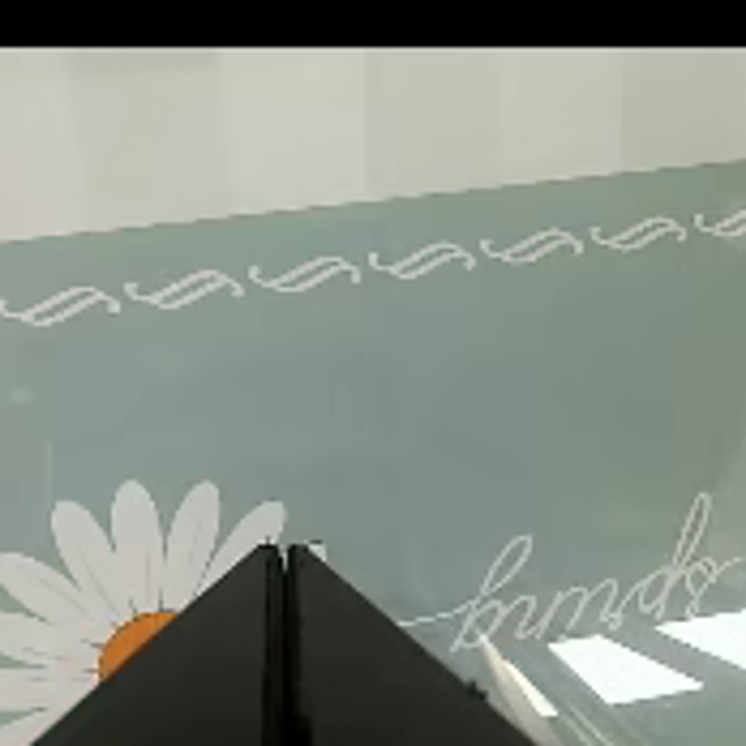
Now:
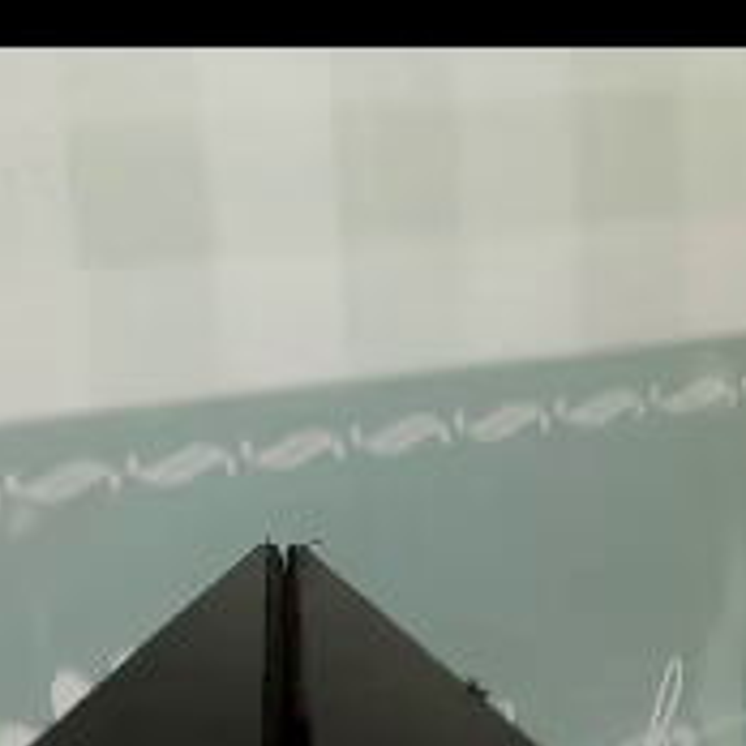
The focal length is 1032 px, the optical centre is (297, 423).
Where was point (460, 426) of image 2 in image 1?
[486, 251]
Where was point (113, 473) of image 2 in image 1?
[111, 297]
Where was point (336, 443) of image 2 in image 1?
[352, 267]
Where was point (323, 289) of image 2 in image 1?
[339, 93]
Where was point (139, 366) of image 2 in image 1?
[136, 179]
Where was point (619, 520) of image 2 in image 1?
[650, 353]
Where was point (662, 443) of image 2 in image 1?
[701, 270]
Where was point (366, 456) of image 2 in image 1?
[384, 279]
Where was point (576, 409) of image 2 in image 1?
[613, 235]
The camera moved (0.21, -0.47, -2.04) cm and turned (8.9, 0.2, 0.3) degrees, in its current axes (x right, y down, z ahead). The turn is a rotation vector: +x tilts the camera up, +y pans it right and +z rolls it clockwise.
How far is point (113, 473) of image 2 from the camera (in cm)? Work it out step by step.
Match in image 1: (111, 297)
Lens distortion: small
With the camera's turn undone = (111, 297) rotated by (-8.9, -0.2, -0.3) degrees = (108, 459)
Shift in y = 459 - 473 = -14 px
Pixels from centre = 459 - 423 = 36 px
Depth = (focal length * move down - pixels from centre * move ahead) / shift = (1032 * (-0.47) - 36 * (-2.04)) / (-14) = (-485.04 - (-73.44)) / (-14) = -411.6 / (-14) = 29.4 cm
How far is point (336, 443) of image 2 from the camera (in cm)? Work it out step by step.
Match in image 1: (352, 267)
Lens distortion: small
With the camera's turn undone = (352, 267) rotated by (-8.9, -0.2, -0.3) degrees = (347, 428)
Shift in y = 428 - 443 = -15 px
Pixels from centre = 428 - 423 = 5 px
Depth = (focal length * move down - pixels from centre * move ahead) / shift = (1032 * (-0.47) - 5 * (-2.04)) / (-15) = (-485.04 - (-10.2)) / (-15) = -474.84 / (-15) = 31.7 cm
